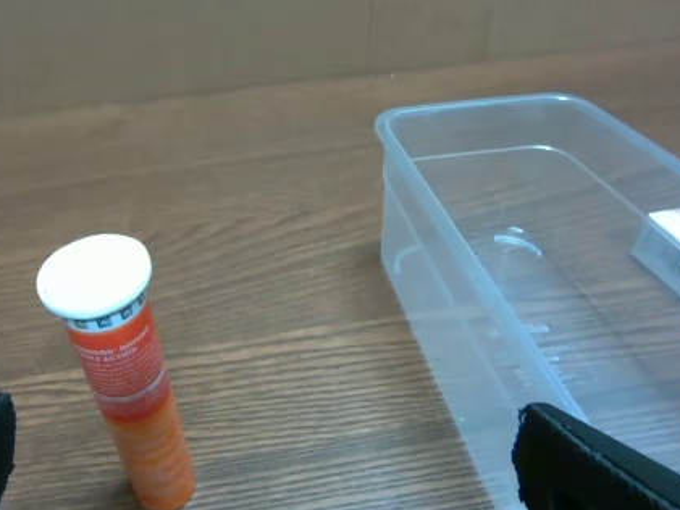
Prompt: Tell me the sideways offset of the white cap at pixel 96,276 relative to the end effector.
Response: Left 4.9 centimetres

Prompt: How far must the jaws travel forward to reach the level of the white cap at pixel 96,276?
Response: About 6.3 centimetres

